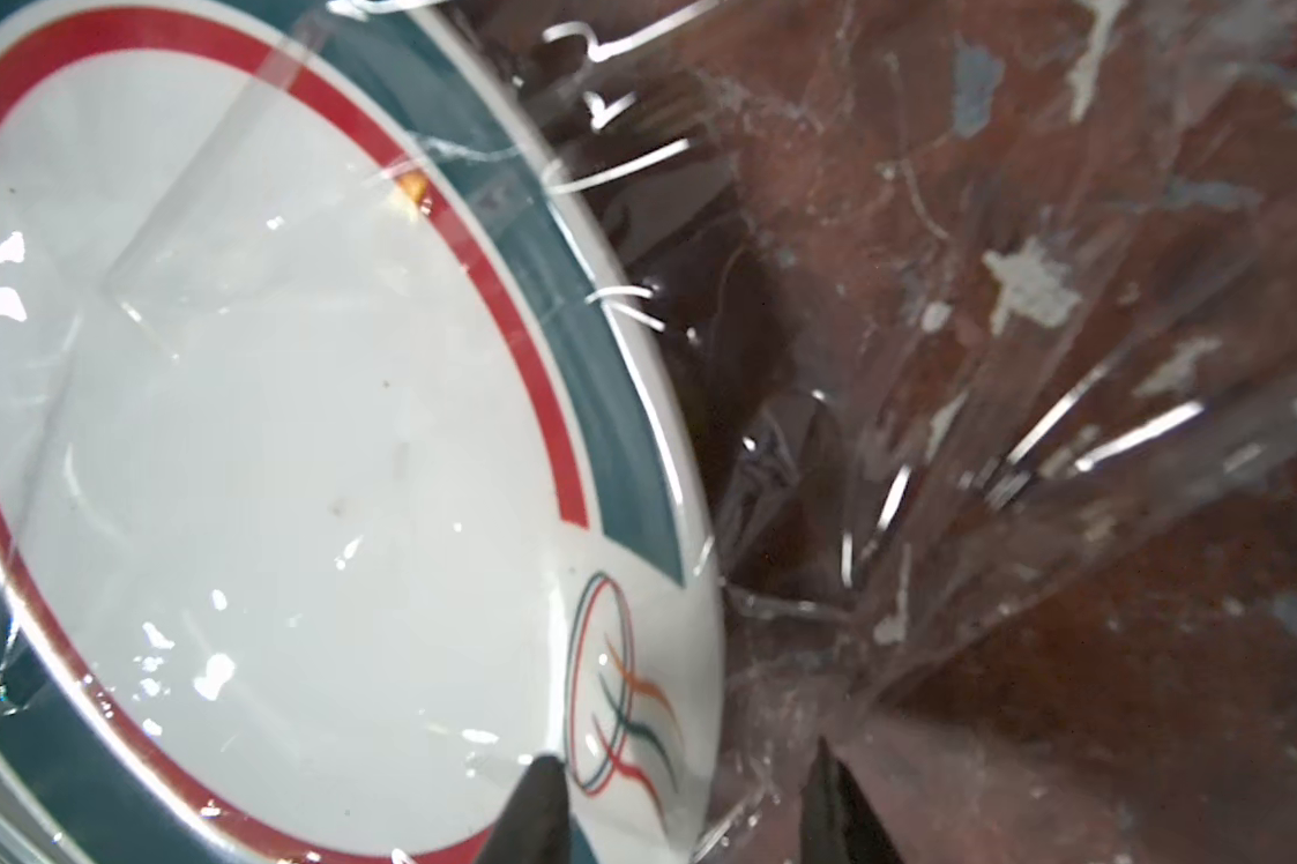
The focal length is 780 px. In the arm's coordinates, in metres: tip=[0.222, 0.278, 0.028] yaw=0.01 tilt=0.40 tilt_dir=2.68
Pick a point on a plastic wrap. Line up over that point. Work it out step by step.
Plastic wrap: at (1056, 150)
Going straight down, the gripper lands at: (700, 757)
Gap right in the image ≈ 0.034 m
Gap up in the image ≈ 0.071 m
Image right, in the arm's axes = (cos(yaw), sin(yaw)) = (cos(0.01), sin(0.01)) = (1.000, 0.010)
Image up, in the arm's axes = (-sin(yaw), cos(yaw)) = (-0.010, 1.000)
Move = gap right × image right + gap up × image up = 0.034 × (1.000, 0.010) + 0.071 × (-0.010, 1.000) = (0.033, 0.071) m
Target = tip + move = (0.222, 0.278) + (0.033, 0.071) = (0.255, 0.349) m
Distance to move = √(0.033² + 0.071²) = 0.078 m
Lined up already (within 0.02 m)? 0.078 ≥ 0.02, so no
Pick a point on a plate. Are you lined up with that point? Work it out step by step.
Plate: at (293, 555)
Going straight down, the gripper lands at: (700, 757)
Gap right in the image ≈ -0.075 m
Gap up in the image ≈ 0.007 m
Image right, in the arm's axes = (cos(yaw), sin(yaw)) = (cos(0.01), sin(0.01)) = (1.000, 0.010)
Image up, in the arm's axes = (-sin(yaw), cos(yaw)) = (-0.010, 1.000)
Move = gap right × image right + gap up × image up = -0.075 × (1.000, 0.010) + 0.007 × (-0.010, 1.000) = (-0.075, 0.006) m
Target = tip + move = (0.222, 0.278) + (-0.075, 0.006) = (0.147, 0.284) m
Distance to move = √((-0.075)² + 0.006²) = 0.075 m
Lined up (within 0.02 m)? 0.075 ≥ 0.02, so no
